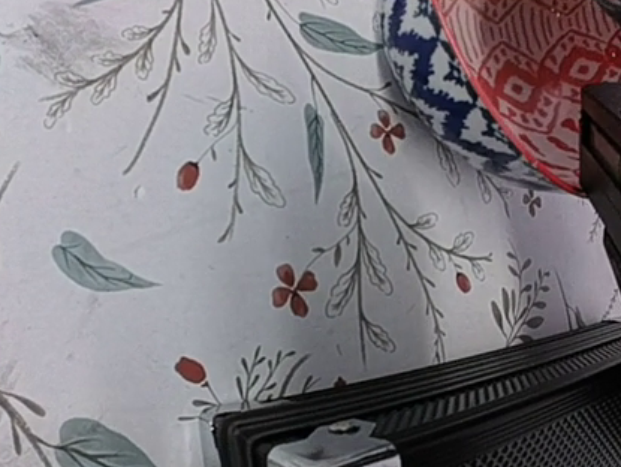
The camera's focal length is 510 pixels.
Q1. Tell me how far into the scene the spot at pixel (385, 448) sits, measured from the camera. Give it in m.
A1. Depth: 0.073 meters.

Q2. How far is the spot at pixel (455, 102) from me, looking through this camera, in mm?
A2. It's 125 millimeters away.

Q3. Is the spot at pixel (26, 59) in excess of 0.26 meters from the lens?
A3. No

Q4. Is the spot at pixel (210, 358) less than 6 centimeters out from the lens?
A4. No

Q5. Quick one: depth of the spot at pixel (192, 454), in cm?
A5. It's roughly 11.5 centimeters from the lens.

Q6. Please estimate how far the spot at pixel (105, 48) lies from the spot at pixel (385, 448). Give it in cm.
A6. Around 11.3 centimeters.

